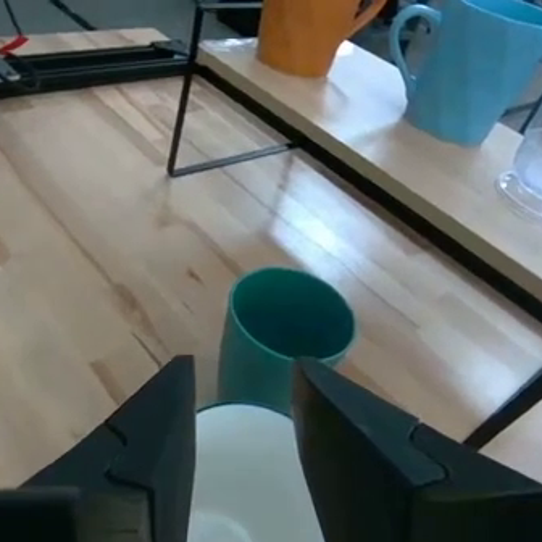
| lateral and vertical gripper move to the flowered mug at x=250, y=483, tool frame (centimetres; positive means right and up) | 1, -11 |
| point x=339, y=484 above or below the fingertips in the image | below |
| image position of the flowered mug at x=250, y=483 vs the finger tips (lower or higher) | lower |
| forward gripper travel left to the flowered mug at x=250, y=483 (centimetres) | 9 |
